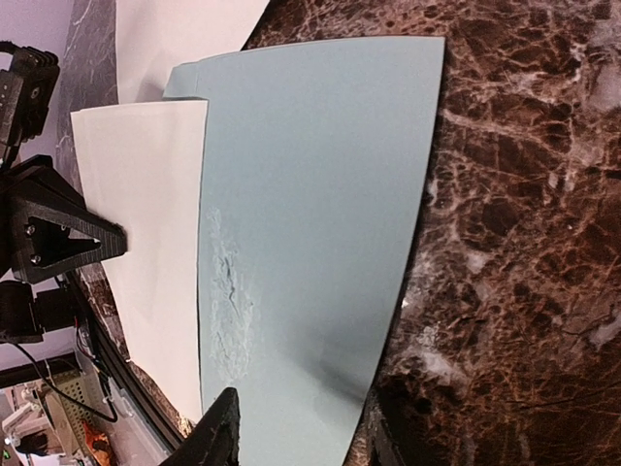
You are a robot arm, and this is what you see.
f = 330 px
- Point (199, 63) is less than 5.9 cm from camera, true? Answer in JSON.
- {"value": false}
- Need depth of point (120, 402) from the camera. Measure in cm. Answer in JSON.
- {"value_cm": 33.7}
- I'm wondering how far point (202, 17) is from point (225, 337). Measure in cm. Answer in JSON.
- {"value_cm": 14.8}
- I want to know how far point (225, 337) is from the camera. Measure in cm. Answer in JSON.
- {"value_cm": 14.0}
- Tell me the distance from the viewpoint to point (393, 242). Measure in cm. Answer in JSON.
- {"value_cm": 8.4}
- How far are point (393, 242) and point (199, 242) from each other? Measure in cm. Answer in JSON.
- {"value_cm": 9.0}
